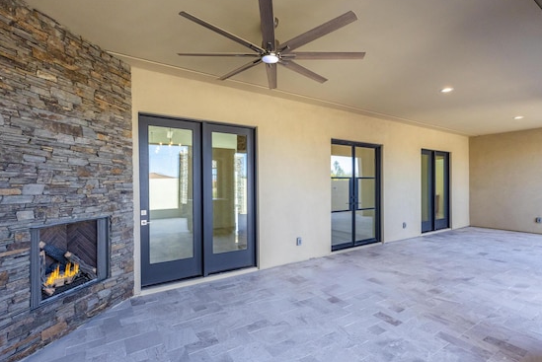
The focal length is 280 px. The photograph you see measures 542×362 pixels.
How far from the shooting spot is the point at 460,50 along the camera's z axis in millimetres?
3197

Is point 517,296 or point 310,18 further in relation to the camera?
point 517,296

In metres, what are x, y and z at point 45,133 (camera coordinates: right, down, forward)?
(-2.08, -0.44, 2.60)

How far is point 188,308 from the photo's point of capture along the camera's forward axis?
3.22 meters

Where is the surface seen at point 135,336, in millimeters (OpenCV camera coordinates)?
(-1300, 1505, 2639)

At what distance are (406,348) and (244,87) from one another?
3.87 metres

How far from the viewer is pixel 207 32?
2.82 m

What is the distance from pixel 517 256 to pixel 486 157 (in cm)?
429

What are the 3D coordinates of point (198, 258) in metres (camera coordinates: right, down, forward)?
(-1.07, 1.16, 4.09)

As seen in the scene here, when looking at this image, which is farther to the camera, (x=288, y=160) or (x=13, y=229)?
(x=288, y=160)

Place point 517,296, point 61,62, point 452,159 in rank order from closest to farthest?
point 61,62 → point 517,296 → point 452,159

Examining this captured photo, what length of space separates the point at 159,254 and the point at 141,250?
10.2 inches

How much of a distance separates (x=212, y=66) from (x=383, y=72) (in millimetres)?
2297

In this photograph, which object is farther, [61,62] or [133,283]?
[133,283]

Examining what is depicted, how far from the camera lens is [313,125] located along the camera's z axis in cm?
531

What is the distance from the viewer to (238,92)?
14.5ft

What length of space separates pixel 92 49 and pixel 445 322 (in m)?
4.78

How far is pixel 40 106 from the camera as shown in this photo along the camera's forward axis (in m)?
2.57

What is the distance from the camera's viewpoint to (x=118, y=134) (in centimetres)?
340

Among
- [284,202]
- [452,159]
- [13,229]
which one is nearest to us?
[13,229]

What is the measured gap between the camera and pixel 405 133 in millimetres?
6930

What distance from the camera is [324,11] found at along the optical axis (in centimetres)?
248

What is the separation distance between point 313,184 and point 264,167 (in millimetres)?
1162
